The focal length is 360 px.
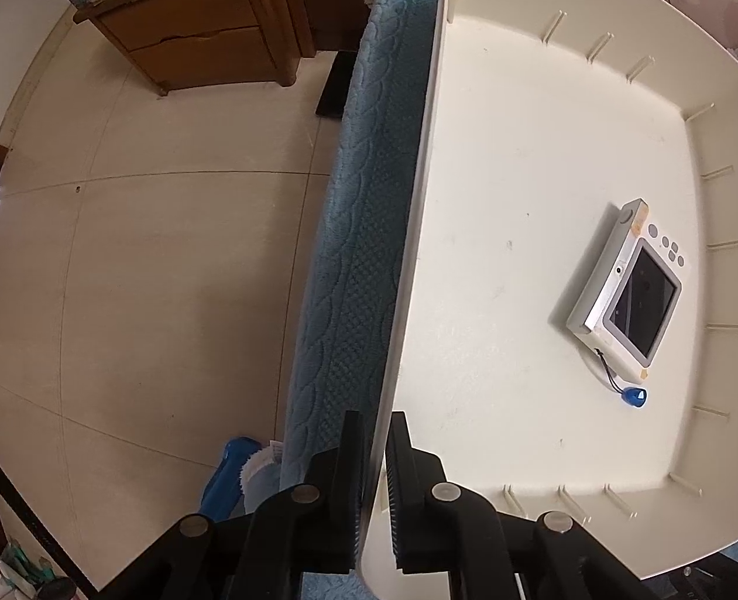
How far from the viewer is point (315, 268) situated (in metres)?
0.18

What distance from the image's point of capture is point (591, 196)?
0.18 m

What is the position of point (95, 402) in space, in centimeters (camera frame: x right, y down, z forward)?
(-85.2, 29.4, 83.9)

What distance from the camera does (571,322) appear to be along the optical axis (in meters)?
0.16

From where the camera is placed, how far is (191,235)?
871mm

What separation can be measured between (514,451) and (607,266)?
11.2 cm

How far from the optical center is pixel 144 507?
0.82 meters

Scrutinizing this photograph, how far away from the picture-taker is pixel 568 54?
7.31 inches

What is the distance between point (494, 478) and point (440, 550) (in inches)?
5.20

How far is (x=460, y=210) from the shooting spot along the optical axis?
0.18m

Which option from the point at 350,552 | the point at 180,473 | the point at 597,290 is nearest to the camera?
the point at 350,552

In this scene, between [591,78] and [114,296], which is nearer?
[591,78]

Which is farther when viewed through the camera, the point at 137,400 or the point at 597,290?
the point at 137,400

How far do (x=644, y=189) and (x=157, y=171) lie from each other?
111.9cm

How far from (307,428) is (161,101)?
1.22 meters

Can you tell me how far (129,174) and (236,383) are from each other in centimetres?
73.9

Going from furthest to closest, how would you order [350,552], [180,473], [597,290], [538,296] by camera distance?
[180,473], [538,296], [597,290], [350,552]

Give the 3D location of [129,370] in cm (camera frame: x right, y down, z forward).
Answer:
(-68.5, 18.5, 84.5)

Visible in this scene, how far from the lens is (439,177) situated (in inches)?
7.10

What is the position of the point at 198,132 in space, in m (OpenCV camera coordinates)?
(-0.500, -0.506, 0.897)

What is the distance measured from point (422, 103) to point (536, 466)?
0.22 m

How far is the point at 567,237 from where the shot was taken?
7.05 inches
